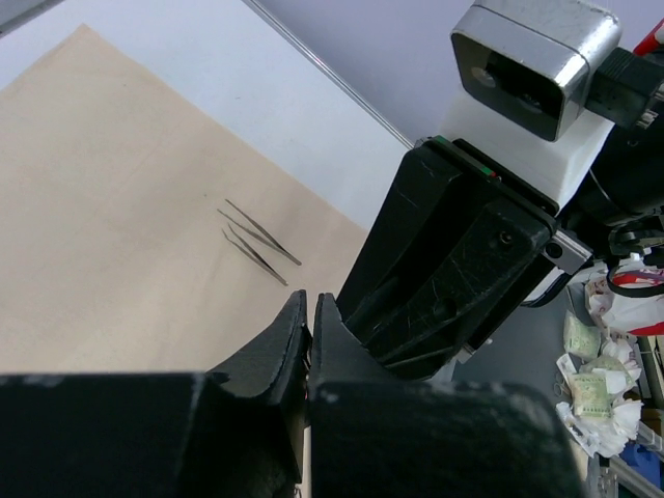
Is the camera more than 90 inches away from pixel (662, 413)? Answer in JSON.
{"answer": false}
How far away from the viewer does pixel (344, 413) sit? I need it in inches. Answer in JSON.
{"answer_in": 1.2}
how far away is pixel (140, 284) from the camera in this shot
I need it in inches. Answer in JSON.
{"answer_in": 18.8}
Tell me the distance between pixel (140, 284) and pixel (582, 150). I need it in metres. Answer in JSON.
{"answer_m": 0.464}
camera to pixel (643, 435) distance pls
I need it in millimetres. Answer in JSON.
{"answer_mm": 905}
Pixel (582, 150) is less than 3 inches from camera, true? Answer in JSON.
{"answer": false}
